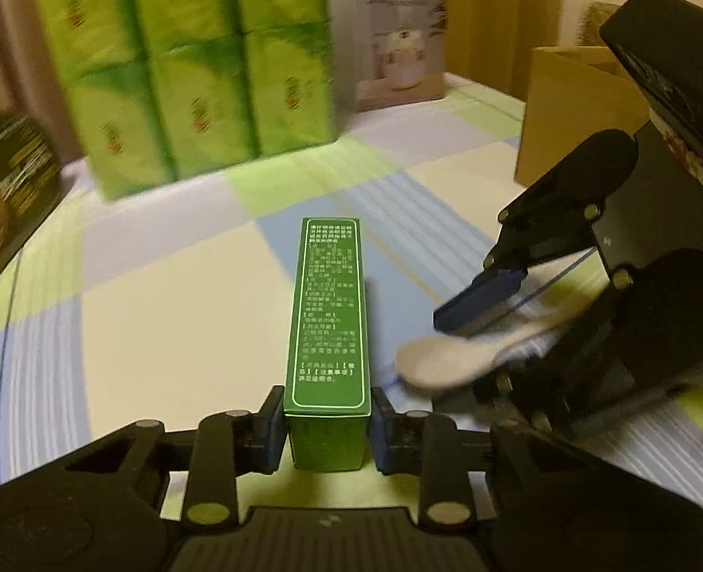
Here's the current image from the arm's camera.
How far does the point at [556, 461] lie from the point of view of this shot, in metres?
Roughly 0.077 m.

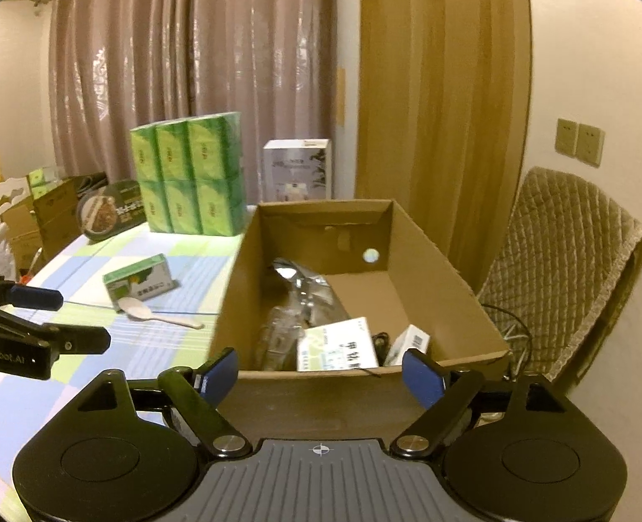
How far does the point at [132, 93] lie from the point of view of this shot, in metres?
Roughly 1.278 m.

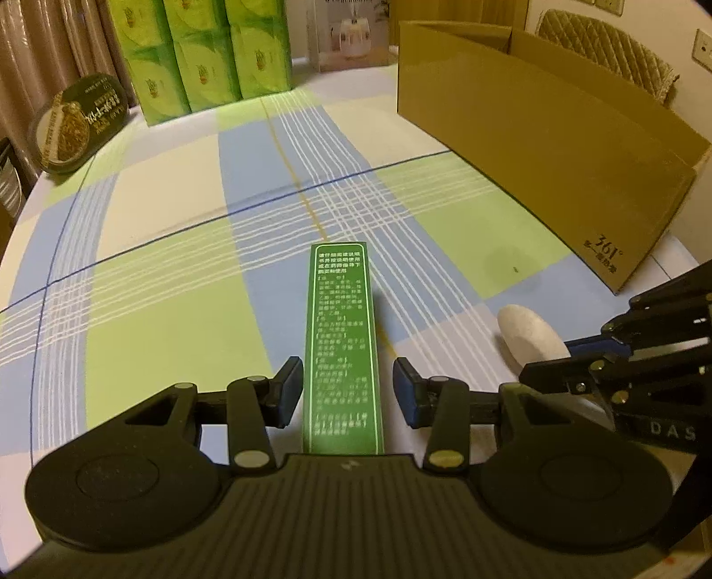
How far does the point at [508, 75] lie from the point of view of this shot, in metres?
Roughly 0.211 m.

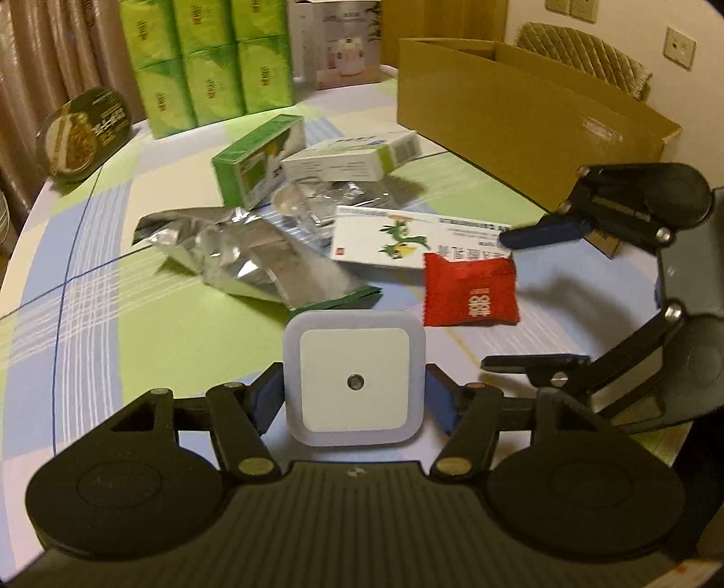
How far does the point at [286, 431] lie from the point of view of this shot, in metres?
Roughly 0.169 m.

